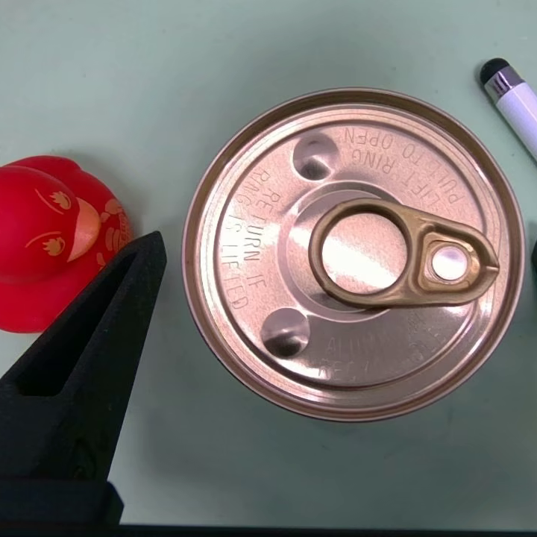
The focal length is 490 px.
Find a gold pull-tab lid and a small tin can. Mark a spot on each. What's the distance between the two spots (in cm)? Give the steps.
Gold pull-tab lid: at (451, 269), depth ≈ 9.5 cm
Small tin can: at (355, 254), depth ≈ 9.7 cm
Gap across the image ≈ 1.9 cm
Depth gap = 9.7 - 9.5 = 0.2 cm
Distance = sqrt(gap across the image^2 + depth gap^2) = sqrt(1.9^2 + 0.2^2) = 1.9 cm
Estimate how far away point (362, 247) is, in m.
0.097
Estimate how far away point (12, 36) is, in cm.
15.6
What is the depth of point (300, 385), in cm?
9.7
